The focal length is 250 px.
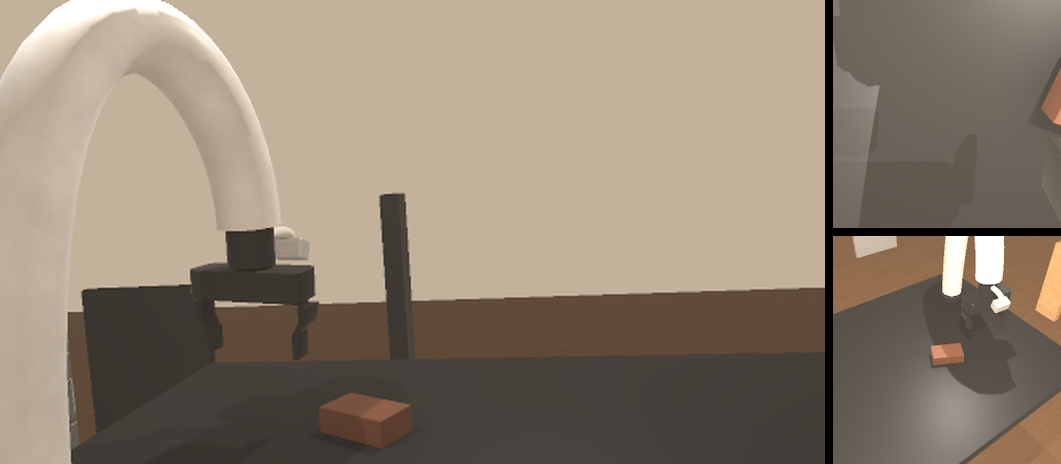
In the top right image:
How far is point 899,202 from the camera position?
230 millimetres

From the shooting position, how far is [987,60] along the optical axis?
6.97 inches

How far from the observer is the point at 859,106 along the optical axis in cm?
19.8

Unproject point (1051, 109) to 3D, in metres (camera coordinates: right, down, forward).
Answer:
(0.073, -0.004, 0.170)

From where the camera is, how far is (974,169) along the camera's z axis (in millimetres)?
213

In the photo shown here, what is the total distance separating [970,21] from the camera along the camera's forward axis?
16.8 cm

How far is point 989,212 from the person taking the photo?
22.9 centimetres

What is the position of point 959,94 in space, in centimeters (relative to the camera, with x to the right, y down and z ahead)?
(0.9, -1.5, 18.8)

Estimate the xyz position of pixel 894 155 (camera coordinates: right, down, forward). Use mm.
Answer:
(-44, 34, 212)

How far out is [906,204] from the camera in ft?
0.756

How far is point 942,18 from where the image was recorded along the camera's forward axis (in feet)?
0.552

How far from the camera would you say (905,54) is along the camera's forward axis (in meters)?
0.180
